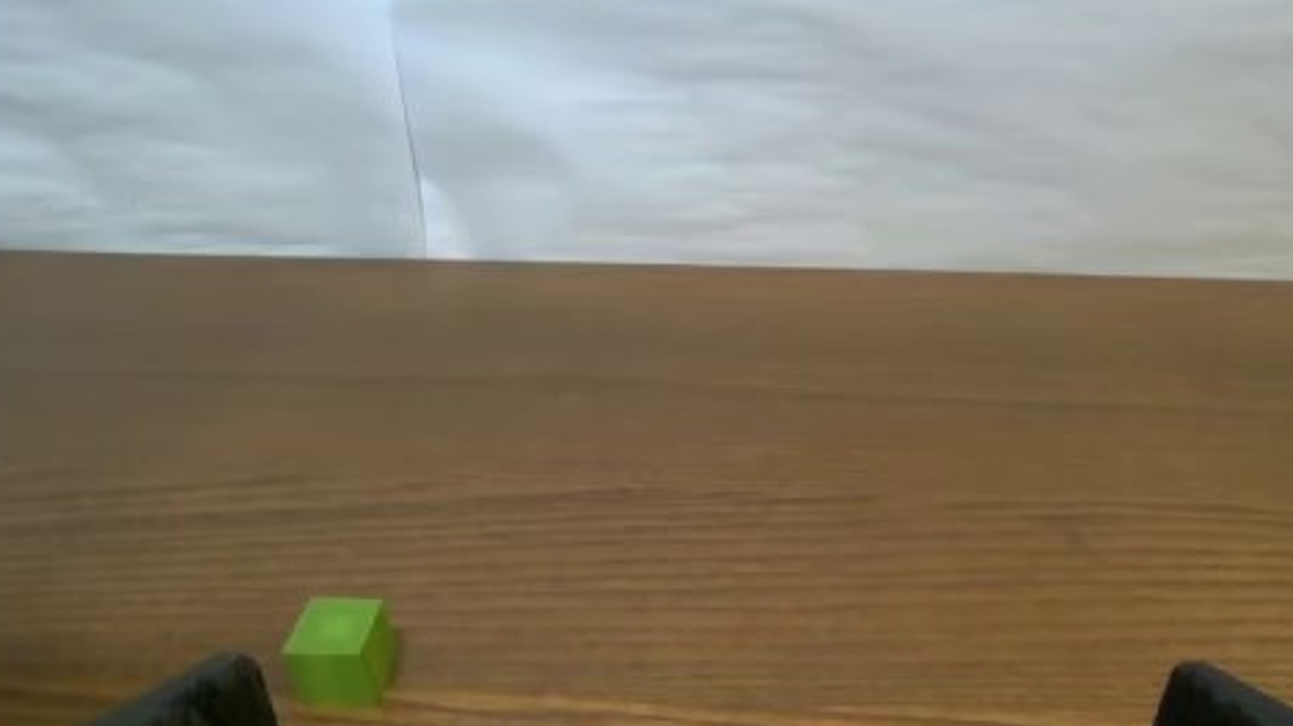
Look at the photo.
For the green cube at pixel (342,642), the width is 3.4 centimetres.
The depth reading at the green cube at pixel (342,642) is 29.8 centimetres.
